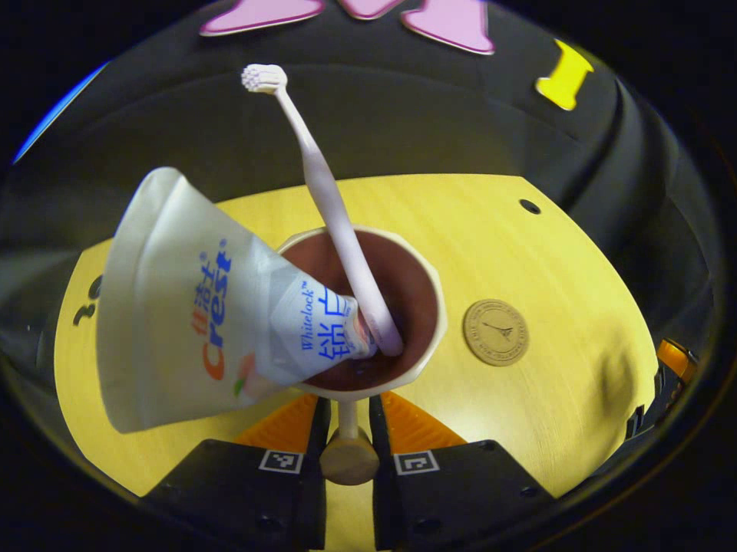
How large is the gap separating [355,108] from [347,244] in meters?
0.286

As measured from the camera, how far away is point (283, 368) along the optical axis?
0.055 m

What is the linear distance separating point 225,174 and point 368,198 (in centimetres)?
22.3

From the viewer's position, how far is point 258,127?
23.6cm

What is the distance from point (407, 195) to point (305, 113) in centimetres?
21.6

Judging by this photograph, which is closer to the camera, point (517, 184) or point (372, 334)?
point (372, 334)

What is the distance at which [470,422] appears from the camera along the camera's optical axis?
18.1 cm

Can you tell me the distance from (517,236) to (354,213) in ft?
0.894

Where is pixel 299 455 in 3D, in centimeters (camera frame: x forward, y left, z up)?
(6.1, 2.3, -7.1)

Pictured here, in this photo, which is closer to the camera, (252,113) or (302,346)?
(302,346)

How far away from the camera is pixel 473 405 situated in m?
0.192

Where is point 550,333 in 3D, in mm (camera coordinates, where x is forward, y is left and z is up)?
(246, -236, -82)

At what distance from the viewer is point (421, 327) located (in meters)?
0.095

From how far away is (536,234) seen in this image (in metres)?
0.367

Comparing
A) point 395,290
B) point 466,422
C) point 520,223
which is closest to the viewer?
point 395,290

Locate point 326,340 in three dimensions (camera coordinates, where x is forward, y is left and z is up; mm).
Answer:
(67, 12, -21)

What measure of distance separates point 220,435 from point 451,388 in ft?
0.734

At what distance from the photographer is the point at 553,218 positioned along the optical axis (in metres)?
0.422

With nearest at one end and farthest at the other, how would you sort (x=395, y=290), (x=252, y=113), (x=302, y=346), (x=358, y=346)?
(x=302, y=346) < (x=358, y=346) < (x=395, y=290) < (x=252, y=113)

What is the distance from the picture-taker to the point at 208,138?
0.217 m

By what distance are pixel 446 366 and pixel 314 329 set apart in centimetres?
19.7

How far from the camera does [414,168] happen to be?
0.402 meters

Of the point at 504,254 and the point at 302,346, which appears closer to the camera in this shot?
the point at 302,346
